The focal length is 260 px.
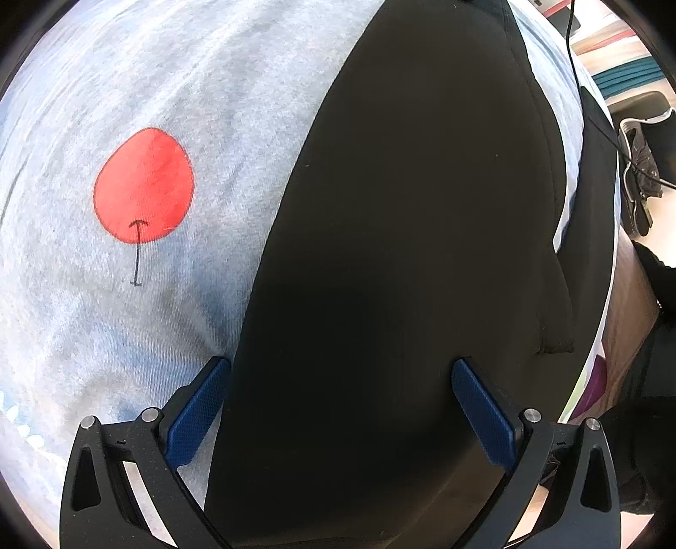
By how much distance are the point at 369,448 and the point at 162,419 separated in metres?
0.089

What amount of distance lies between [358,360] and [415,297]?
35 millimetres

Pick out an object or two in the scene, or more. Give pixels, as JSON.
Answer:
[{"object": "pale blue printed cloth", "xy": [106, 85]}]

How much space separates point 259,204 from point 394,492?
156mm

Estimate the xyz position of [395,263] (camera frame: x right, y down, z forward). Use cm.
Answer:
(2.3, -0.8, 10.2)

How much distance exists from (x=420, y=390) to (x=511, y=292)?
0.238ft

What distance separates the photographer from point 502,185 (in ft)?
0.374

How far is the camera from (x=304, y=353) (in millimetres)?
97

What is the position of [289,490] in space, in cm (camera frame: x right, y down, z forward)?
(-2.4, 10.2, 9.7)

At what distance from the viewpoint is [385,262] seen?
10.1 centimetres

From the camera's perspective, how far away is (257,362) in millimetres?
93

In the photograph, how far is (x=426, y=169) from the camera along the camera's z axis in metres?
0.103

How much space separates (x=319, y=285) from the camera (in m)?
0.096

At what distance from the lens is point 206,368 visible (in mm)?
98

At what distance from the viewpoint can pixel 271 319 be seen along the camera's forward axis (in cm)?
9.4
